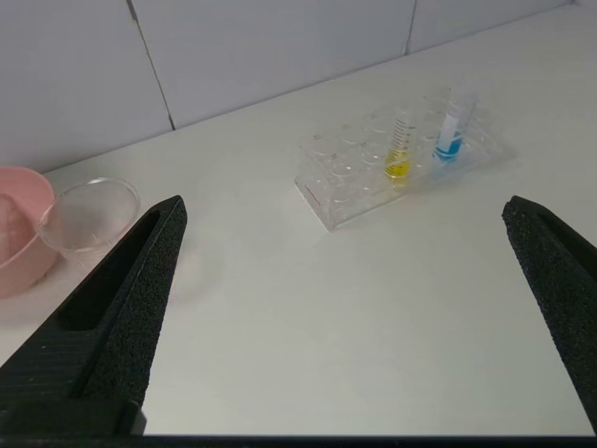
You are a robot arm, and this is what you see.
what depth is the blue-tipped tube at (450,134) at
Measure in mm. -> Somewhere near 443 mm.
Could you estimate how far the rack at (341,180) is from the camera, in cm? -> Roughly 48.1 cm.
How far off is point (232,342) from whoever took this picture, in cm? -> It's roughly 37.8 cm from the lens.
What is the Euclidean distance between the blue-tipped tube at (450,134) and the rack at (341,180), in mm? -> Roughly 134 mm in a straight line.
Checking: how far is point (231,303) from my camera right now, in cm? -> Point (231,303) sits about 40.3 cm away.
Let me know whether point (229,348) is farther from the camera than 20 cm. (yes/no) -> yes
